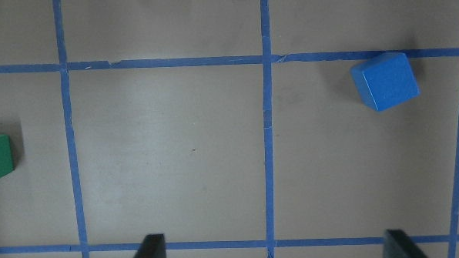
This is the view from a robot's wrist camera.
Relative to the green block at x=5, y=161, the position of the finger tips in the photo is lower.
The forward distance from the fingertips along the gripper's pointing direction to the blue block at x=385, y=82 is 22.7 cm.
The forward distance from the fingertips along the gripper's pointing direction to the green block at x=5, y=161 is 27.3 cm.
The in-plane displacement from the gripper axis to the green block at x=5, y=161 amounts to 30.6 cm left and 3.4 cm down.
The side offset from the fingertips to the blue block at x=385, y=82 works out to 13.5 cm right.
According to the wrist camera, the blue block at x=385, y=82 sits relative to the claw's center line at 6.4 cm up.
